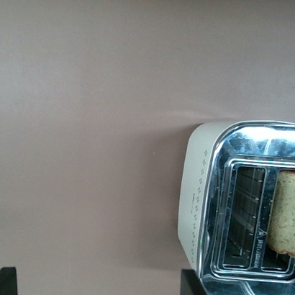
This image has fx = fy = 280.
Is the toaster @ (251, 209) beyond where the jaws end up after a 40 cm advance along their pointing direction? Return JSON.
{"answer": false}

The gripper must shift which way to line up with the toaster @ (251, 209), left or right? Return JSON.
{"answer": "right"}

